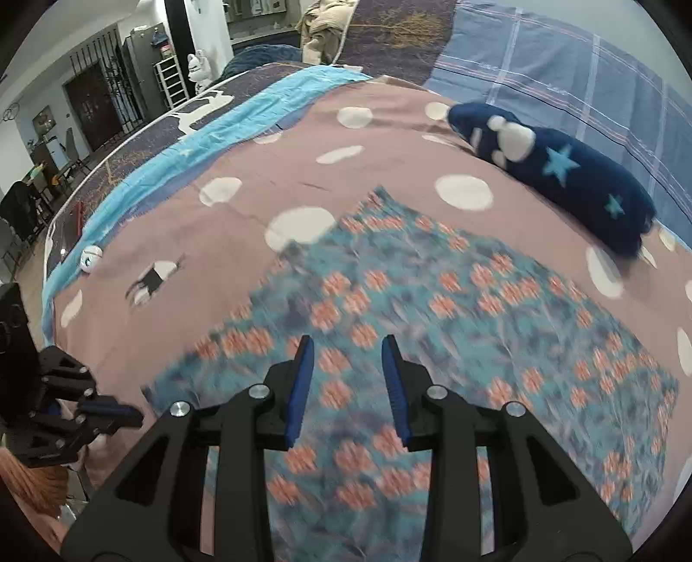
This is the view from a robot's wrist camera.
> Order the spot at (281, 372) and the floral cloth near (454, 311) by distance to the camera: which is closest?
the spot at (281, 372)
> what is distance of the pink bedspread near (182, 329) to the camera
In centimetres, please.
20.4 centimetres
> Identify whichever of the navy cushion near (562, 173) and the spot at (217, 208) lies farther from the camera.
the spot at (217, 208)
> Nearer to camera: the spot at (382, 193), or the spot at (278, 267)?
the spot at (278, 267)
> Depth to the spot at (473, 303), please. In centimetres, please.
18.3 centimetres
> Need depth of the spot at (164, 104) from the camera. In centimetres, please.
272.2 centimetres
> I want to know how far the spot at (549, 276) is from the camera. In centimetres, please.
18.6 centimetres
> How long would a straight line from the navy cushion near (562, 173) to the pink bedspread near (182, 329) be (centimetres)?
45.4 centimetres
